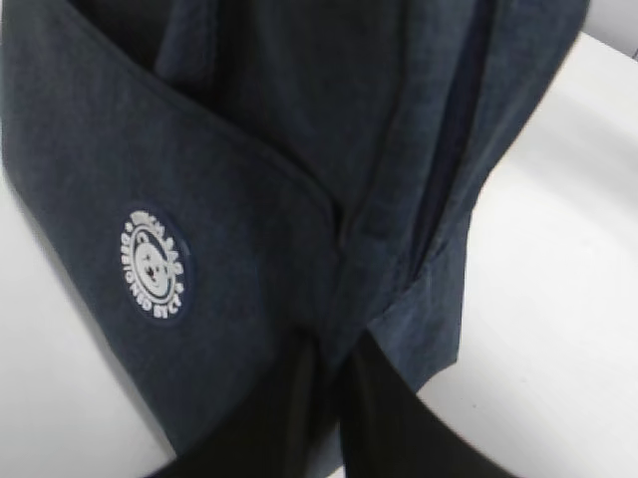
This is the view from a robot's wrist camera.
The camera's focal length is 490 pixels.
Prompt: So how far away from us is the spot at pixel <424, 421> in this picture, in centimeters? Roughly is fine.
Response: 8 centimeters

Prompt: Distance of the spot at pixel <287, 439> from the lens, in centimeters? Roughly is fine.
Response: 7 centimeters

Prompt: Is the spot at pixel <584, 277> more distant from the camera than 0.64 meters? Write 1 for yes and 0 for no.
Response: 0

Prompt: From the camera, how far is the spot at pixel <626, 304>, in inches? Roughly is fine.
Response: 11 inches

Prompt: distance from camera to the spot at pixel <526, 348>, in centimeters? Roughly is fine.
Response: 25 centimeters

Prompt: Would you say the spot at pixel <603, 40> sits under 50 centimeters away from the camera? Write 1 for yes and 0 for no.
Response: 0

